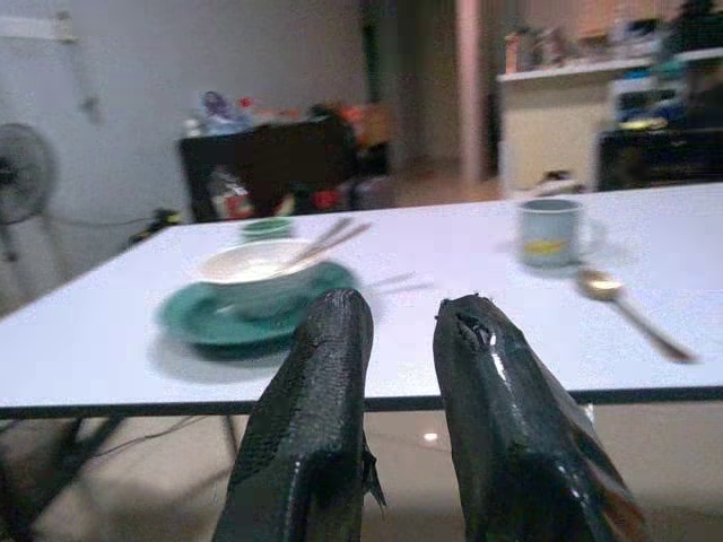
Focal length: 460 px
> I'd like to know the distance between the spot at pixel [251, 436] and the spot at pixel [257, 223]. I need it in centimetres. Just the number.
66.2
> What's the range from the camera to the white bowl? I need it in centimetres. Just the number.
60.2
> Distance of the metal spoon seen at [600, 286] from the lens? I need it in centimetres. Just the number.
50.2
